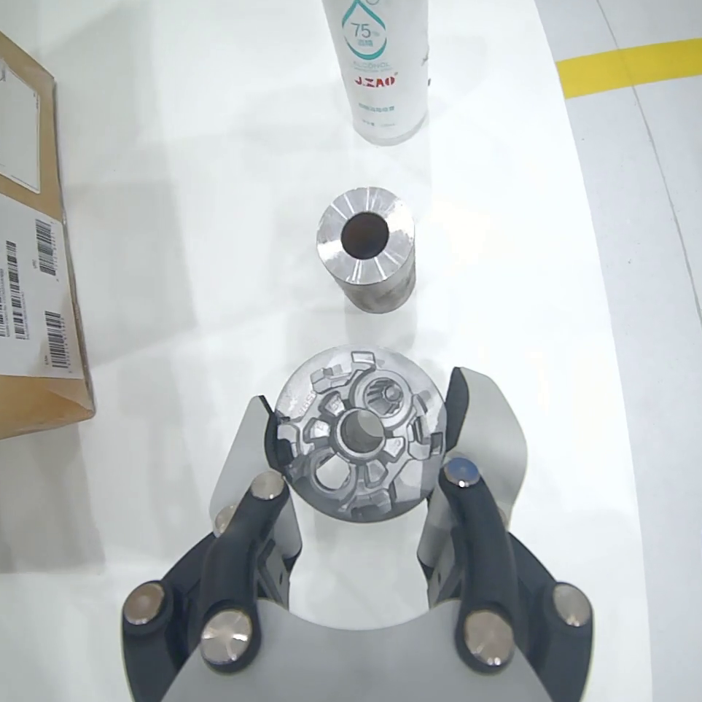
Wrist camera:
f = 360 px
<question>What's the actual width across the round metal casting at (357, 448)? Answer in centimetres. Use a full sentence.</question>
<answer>Width-wise, the round metal casting at (357, 448) comes in at 5.2 cm.</answer>
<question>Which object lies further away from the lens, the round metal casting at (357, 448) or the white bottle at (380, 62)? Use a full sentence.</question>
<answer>Of the two, the round metal casting at (357, 448) and the white bottle at (380, 62), the farther is the white bottle.</answer>
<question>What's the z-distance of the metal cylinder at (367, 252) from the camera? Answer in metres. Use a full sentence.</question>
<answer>The distance between the lens and the metal cylinder at (367, 252) is 0.136 m.</answer>
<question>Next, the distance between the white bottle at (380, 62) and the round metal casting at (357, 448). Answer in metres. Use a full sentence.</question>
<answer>In the real scene, the white bottle at (380, 62) and the round metal casting at (357, 448) are separated by 0.148 m, point to point.</answer>
